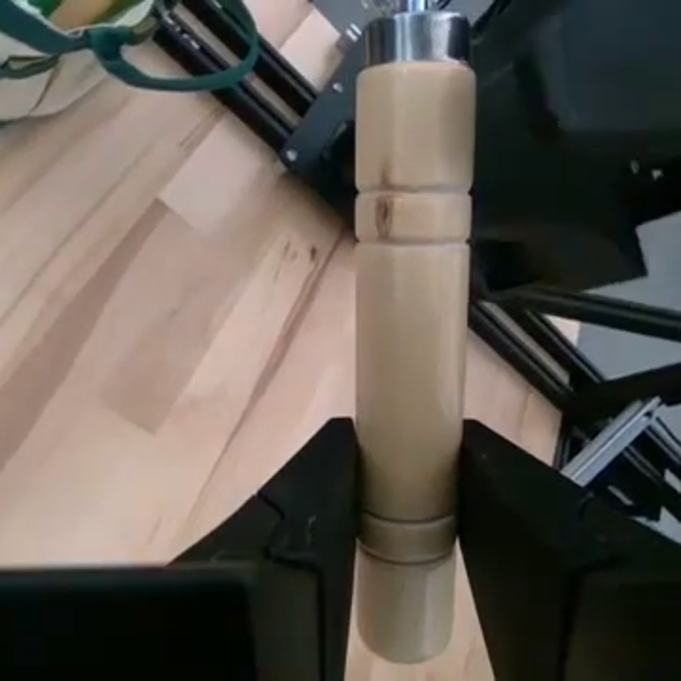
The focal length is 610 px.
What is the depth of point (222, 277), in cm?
46.9
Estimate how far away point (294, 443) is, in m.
0.47
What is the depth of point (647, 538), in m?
0.06
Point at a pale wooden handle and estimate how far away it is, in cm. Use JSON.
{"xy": [415, 120], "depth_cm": 8.4}
